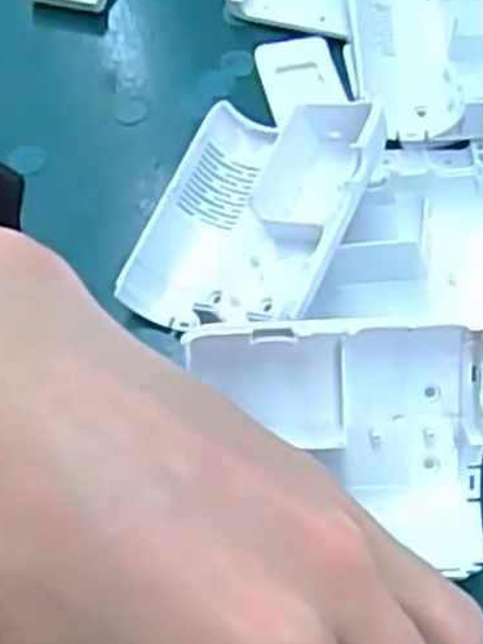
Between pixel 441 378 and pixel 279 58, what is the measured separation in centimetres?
16.6

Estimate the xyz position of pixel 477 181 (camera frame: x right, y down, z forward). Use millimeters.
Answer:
(76, -45, 288)

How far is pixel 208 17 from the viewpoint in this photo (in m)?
0.370

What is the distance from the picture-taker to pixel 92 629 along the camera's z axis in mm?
162

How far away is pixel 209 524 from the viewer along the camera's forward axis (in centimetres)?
16.2

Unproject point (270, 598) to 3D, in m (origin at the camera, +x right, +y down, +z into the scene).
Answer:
(0.005, 0.050, 0.156)

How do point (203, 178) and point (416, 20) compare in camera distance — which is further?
point (416, 20)

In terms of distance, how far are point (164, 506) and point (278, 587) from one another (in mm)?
26

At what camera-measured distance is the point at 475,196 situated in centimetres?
29.1

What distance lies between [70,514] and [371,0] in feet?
0.851

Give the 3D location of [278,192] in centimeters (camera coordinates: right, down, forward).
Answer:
(1.2, -3.9, 28.7)

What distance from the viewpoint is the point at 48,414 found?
0.562 ft

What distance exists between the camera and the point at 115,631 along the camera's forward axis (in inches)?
6.28

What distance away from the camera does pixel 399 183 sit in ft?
0.979

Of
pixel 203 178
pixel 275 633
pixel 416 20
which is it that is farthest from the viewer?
pixel 416 20

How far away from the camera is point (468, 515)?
0.798 feet

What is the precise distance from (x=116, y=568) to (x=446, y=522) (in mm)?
118

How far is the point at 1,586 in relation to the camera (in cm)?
16.7

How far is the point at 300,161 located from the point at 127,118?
0.081 meters

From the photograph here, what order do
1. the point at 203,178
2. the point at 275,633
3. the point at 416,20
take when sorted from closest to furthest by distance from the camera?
1. the point at 275,633
2. the point at 203,178
3. the point at 416,20

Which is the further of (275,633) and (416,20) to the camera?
(416,20)

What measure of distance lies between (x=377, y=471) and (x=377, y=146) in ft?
0.320
